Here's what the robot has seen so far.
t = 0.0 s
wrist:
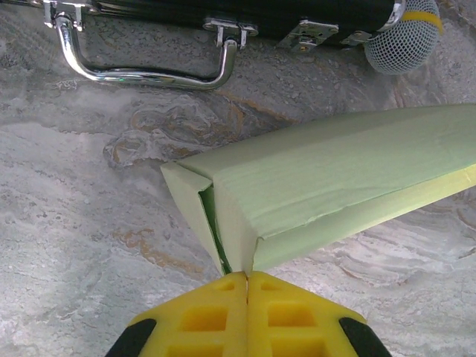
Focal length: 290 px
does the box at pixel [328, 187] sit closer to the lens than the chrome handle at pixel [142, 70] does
yes

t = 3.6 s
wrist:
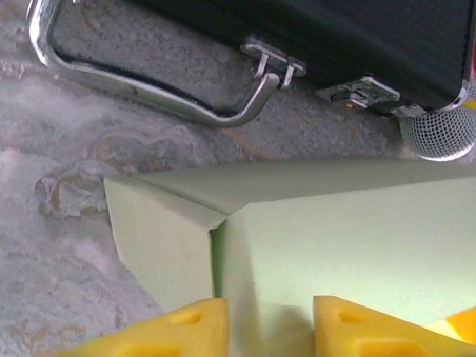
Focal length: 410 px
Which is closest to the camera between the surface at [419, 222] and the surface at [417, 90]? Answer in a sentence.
Of the surface at [417, 90] and the surface at [419, 222], the one nearer the lens is the surface at [419, 222].

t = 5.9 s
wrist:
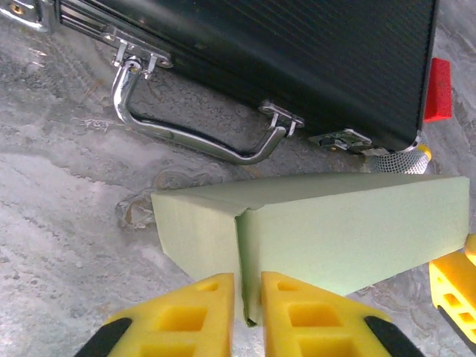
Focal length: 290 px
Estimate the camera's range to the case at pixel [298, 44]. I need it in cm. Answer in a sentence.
The case at pixel [298, 44] has a depth from the camera of 15.4 centimeters.

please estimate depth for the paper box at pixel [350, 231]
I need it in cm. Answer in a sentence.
The camera is separated from the paper box at pixel [350, 231] by 11.8 centimeters.

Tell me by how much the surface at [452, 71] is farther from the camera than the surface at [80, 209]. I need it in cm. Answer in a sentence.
The distance from the camera to the surface at [452, 71] exceeds that to the surface at [80, 209] by 20.5 centimeters.

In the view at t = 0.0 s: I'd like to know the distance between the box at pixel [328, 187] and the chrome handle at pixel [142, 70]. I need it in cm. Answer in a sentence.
The segment joining the box at pixel [328, 187] and the chrome handle at pixel [142, 70] has a length of 15.4 centimeters.

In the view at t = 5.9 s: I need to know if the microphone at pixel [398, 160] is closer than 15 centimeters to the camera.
no

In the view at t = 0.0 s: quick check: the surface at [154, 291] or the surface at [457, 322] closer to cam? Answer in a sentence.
For the surface at [154, 291] versus the surface at [457, 322], closer to the camera is the surface at [154, 291].

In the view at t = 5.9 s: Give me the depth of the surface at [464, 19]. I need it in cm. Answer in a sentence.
Seen from the camera, the surface at [464, 19] lies at a depth of 38.1 centimeters.

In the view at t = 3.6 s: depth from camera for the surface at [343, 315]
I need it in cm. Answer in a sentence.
From where the picture was taken, the surface at [343, 315] is about 8.0 centimeters away.

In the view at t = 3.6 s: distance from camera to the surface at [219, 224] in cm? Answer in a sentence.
In camera coordinates, the surface at [219, 224] has a depth of 10.4 centimeters.

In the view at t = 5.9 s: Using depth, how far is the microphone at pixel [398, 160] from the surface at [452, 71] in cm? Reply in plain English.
Straight-line distance, the microphone at pixel [398, 160] to the surface at [452, 71]: 22.0 centimeters.

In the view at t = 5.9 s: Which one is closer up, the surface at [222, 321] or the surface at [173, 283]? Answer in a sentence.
Between the surface at [222, 321] and the surface at [173, 283], the lens is nearest to the surface at [222, 321].

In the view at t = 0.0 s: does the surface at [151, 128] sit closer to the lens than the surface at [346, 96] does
yes

